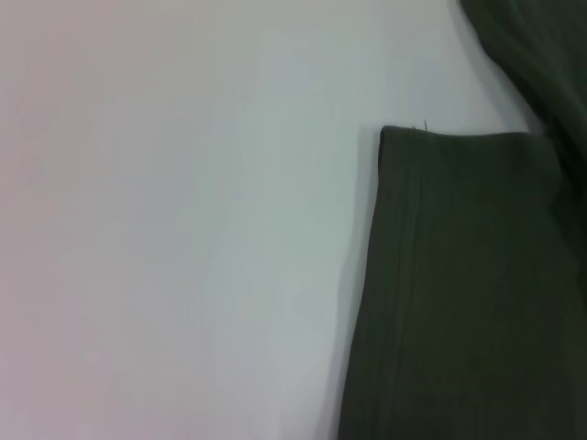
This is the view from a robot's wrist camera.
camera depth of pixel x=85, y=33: 25.1cm
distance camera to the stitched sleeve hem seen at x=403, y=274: 23.2cm
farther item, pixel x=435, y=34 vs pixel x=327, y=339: Pixel x=435, y=34
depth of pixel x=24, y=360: 19.6cm
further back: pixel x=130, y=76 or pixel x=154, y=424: Pixel x=130, y=76
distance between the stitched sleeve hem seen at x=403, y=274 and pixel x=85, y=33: 17.5cm
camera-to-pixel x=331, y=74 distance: 26.4cm
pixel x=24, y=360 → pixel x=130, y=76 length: 12.5cm
